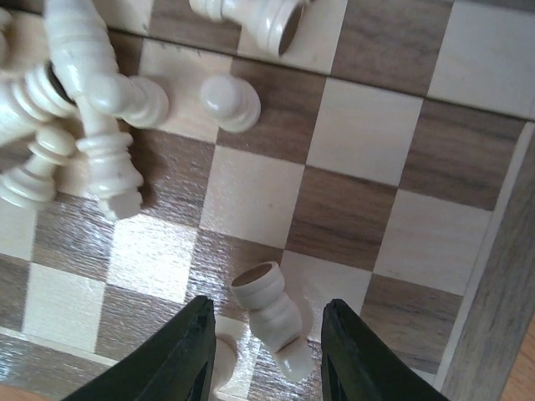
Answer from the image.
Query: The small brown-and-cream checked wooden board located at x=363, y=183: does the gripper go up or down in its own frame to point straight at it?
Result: up
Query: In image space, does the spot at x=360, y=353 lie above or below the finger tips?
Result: below
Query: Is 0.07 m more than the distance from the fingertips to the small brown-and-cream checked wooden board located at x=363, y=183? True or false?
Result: true
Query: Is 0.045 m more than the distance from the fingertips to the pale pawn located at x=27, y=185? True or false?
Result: false
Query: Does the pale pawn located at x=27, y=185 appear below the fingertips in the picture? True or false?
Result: false
